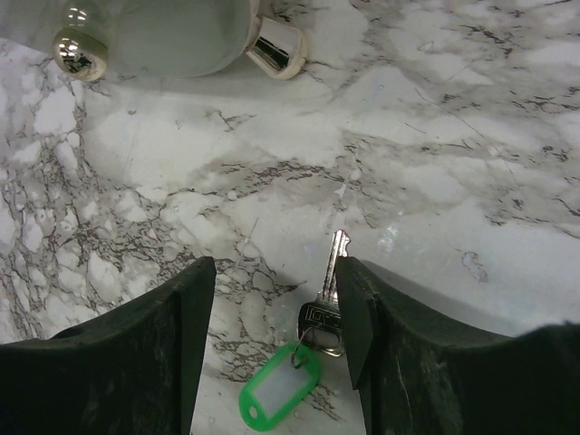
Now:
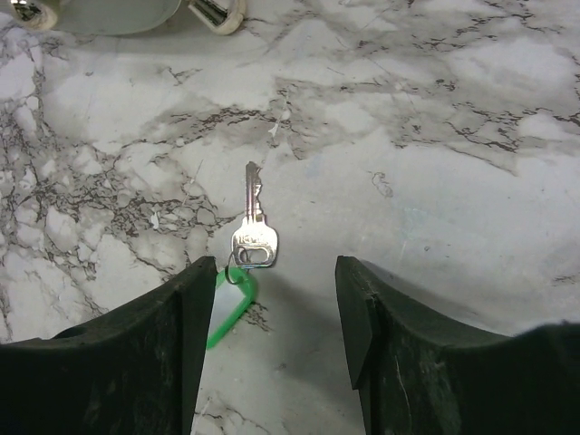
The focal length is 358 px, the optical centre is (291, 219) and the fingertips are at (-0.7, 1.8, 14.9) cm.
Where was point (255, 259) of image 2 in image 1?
[323, 341]
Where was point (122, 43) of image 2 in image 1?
[167, 80]
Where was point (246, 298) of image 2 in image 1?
[311, 380]
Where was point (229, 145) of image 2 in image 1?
[289, 203]
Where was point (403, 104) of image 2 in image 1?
[500, 173]
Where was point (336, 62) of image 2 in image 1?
[416, 117]
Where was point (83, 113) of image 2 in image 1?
[126, 155]
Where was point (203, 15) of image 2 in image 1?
[260, 59]
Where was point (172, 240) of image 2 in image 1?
[225, 304]
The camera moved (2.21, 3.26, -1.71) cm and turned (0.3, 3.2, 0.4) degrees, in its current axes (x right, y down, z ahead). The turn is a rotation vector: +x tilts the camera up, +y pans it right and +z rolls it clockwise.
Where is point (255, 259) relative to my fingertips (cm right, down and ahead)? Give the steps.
Match in image 1: (323, 341)
Lens distortion: small
Without the rotation = (323, 341) rotated by (-0.3, -3.2, -0.4) degrees = (304, 343)
Parallax in y = 343 − 259 = 84 px
Pixels from centre = 343 − 219 = 124 px
Depth = (focal length × move down − pixels from centre × move ahead) / parallax = (358 × 3.26 − 124 × (-1.71)) / 84 = (1167.08 − (-212.04)) / 84 = 1379.12 / 84 = 16.4 cm
Right of the camera = (x − centre x) × depth / focal length = (255 − 291) × 16.4 / 358 = -1.6 cm
Down from the camera = (y − centre y) × depth / focal length = (259 − 219) × 16.4 / 358 = 1.8 cm
From the fingertips = (right, down, depth) − fingertips = (-1.6, 1.8, 16.4) − (-0.7, 1.8, 14.9) = (-0.9, 0.0, 1.5) cm
Between the fingers? maybe
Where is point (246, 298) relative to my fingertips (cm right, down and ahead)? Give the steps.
Match in image 1: (311, 380)
Lens distortion: small
Without the rotation = (311, 380) rotated by (-0.3, -3.2, -0.4) degrees = (292, 382)
Parallax in y = 382 − 298 = 84 px
Pixels from centre = 382 − 219 = 163 px
Depth = (focal length × move down − pixels from centre × move ahead) / parallax = (358 × 3.26 − 163 × (-1.71)) / 84 = (1167.08 − (-278.73)) / 84 = 1445.81 / 84 = 17.2 cm
Right of the camera = (x − centre x) × depth / focal length = (246 − 291) × 17.2 / 358 = -2.2 cm
Down from the camera = (y − centre y) × depth / focal length = (298 − 219) × 17.2 / 358 = 3.8 cm
From the fingertips = (right, down, depth) − fingertips = (-2.2, 3.8, 17.2) − (-0.7, 1.8, 14.9) = (-1.5, 2.0, 2.3) cm
Between the fingers? no
